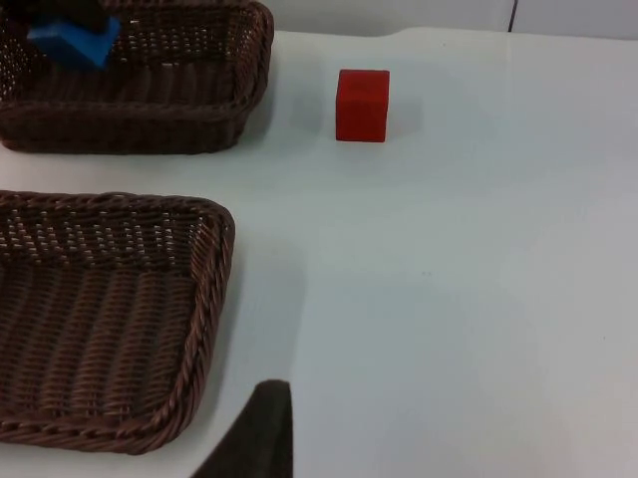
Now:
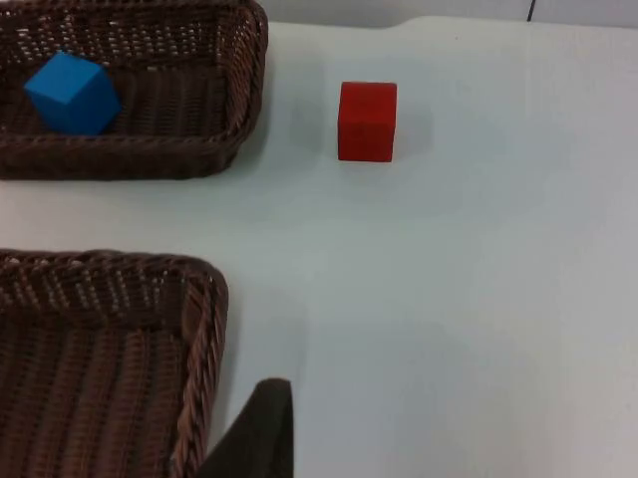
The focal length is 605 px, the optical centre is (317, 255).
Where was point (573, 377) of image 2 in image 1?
[552, 313]
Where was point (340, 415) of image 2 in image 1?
[336, 344]
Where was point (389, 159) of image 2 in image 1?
[382, 139]
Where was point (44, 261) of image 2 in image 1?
[64, 202]
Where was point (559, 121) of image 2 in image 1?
[537, 110]
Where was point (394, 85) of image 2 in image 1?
[387, 72]
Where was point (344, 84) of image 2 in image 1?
[342, 71]
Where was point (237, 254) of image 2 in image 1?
[242, 213]
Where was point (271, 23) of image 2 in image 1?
[276, 33]
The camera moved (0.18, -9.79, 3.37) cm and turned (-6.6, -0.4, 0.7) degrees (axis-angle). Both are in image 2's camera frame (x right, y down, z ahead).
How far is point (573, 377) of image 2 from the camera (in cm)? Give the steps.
Same point in image 1: (552, 313)
Lens distortion: small
Without the rotation = (552, 313) rotated by (6.6, 0.4, -0.7) degrees = (556, 240)
Shift in y = 240 - 377 = -137 px
Pixels from centre = 240 - 255 = -15 px
Depth = (focal length × move down - pixels from centre × move ahead) / shift = (605 × (-9.79) - (-15) × 3.37) / (-137) = (-5922.95 - (-50.55)) / (-137) = -5872.4 / (-137) = 42.9 cm
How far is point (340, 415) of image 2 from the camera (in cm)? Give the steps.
Same point in image 1: (336, 344)
Lens distortion: small
Without the rotation = (336, 344) rotated by (6.6, 0.4, -0.7) degrees = (341, 273)
Shift in y = 273 - 415 = -142 px
Pixels from centre = 273 - 255 = 18 px
Depth = (focal length × move down - pixels from centre × move ahead) / shift = (605 × (-9.79) - 18 × 3.37) / (-142) = (-5922.95 - 60.66) / (-142) = -5983.61 / (-142) = 42.1 cm
